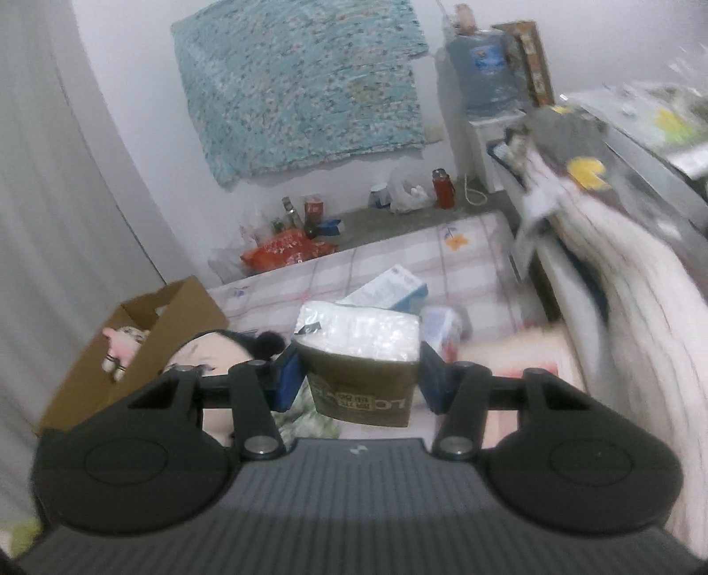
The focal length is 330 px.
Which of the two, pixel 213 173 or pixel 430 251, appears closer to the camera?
pixel 430 251

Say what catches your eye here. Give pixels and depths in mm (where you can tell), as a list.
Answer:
- tissue pack [359,354]: 121 mm
- small pink plush [122,345]: 537 mm
- brown cardboard box [146,336]

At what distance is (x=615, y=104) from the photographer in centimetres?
32.0

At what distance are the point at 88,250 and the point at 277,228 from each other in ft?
3.661

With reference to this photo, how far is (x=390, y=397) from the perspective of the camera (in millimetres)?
131

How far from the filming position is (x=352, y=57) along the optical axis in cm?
136.6

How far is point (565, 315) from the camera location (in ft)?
0.780

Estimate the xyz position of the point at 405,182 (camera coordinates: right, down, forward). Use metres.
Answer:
(0.246, -0.513, 1.669)

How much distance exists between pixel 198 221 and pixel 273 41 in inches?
42.86

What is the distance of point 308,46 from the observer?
135.1 centimetres

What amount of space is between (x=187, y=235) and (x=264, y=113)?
2.560ft

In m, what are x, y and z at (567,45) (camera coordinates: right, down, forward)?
(1.049, -1.185, 1.100)

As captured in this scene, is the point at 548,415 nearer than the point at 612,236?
Yes

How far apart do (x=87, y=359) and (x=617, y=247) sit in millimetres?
816

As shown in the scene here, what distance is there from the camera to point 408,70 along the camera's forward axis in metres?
1.379

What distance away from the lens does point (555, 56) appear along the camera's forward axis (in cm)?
114.8

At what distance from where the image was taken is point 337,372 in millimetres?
128

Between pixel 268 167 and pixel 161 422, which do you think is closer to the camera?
pixel 161 422
